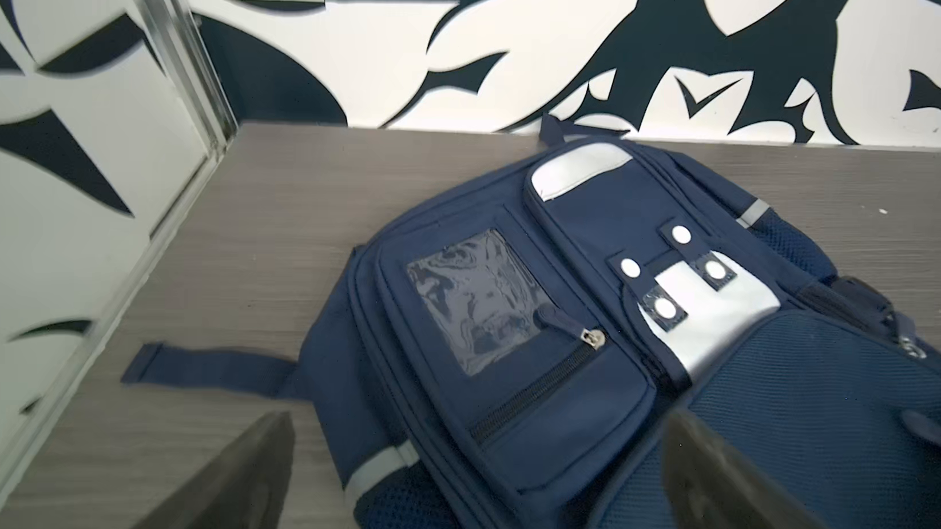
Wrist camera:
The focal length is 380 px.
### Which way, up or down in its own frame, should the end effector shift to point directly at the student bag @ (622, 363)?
Down.

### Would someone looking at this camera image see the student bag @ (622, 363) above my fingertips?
Yes.

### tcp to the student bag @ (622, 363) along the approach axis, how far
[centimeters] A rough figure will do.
Approximately 10 centimeters.

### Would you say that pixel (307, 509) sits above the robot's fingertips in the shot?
No.

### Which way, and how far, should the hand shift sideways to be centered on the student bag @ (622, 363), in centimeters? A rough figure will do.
9 centimeters right.

